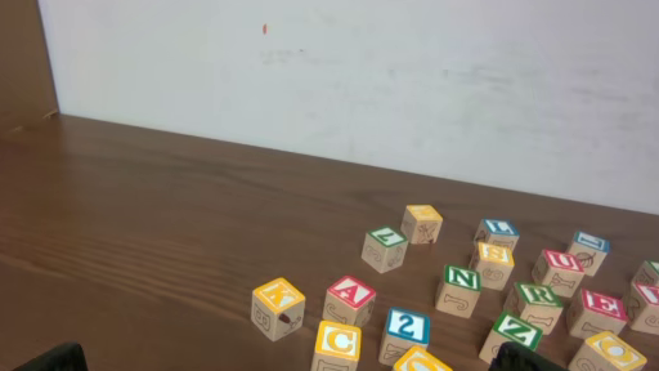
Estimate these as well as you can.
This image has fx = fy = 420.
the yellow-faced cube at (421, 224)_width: 1.6 inches
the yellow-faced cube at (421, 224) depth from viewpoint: 17.0 inches
